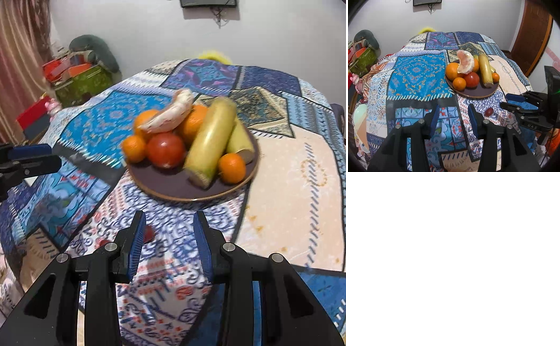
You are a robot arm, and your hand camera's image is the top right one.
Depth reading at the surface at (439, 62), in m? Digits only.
0.322
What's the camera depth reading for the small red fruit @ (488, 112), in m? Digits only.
0.192
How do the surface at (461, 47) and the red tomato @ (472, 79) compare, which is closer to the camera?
red tomato @ (472, 79)
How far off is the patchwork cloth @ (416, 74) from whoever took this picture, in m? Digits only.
0.264
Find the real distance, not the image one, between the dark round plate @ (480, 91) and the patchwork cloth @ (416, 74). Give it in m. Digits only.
0.222
